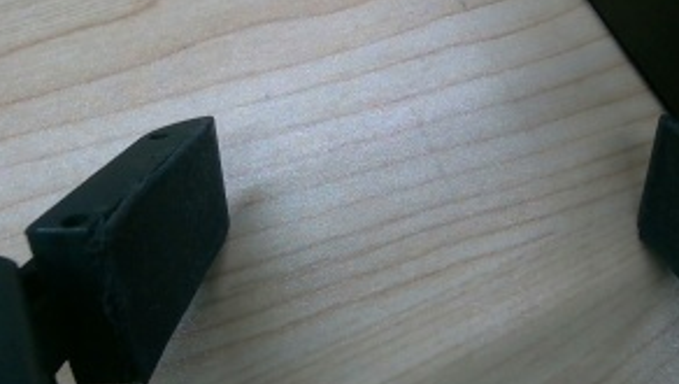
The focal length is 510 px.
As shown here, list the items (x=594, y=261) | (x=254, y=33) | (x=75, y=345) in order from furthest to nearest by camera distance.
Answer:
(x=254, y=33) > (x=594, y=261) > (x=75, y=345)

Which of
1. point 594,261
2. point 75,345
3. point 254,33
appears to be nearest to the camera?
point 75,345

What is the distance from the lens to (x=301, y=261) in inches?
3.90

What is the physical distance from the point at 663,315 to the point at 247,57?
0.101 meters

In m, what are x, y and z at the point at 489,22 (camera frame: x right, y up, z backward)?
(0.035, 0.040, -0.114)

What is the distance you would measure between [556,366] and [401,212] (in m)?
0.040

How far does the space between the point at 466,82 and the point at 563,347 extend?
58 millimetres

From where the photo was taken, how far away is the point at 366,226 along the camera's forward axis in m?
0.100

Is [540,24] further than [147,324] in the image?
Yes

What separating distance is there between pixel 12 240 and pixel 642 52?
0.135 meters

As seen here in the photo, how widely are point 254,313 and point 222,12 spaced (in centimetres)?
7.1

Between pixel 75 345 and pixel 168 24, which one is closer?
pixel 75 345

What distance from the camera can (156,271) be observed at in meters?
0.074

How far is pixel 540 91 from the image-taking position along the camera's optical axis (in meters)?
0.106

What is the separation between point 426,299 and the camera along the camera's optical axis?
9.4cm

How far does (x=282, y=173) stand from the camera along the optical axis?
106 mm

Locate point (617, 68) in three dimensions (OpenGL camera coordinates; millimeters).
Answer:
(63, 28, -106)

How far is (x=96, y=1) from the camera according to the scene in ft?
0.414

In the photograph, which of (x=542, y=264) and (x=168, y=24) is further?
(x=168, y=24)

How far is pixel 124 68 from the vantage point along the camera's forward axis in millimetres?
119

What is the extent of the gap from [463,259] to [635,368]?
3.6cm

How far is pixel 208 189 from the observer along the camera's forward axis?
0.287 ft

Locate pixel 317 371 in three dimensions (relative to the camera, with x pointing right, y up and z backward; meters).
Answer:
(-0.004, -0.031, -0.092)
